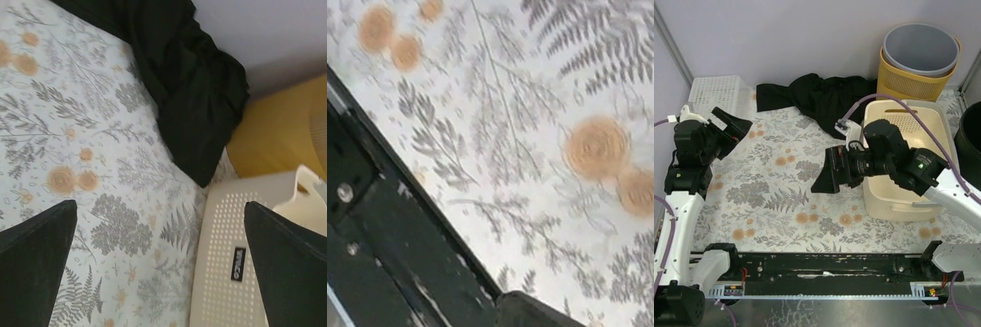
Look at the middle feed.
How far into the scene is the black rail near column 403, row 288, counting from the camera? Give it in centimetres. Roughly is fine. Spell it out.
Forty-seven centimetres
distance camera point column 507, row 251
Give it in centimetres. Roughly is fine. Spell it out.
Forty-four centimetres
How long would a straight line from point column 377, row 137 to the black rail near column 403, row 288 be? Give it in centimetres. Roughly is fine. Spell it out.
Thirteen centimetres
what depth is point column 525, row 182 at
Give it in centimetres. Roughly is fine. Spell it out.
Forty-three centimetres
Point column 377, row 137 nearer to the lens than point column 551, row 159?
Nope
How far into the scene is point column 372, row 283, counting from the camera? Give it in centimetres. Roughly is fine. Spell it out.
Forty-nine centimetres
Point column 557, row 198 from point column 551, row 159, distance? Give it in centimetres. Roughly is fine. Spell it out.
Three centimetres
